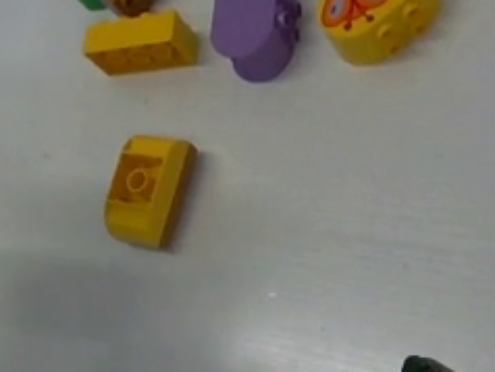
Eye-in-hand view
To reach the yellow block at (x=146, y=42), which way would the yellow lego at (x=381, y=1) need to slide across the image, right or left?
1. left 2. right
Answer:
1
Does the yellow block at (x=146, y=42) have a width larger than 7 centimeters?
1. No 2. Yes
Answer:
1
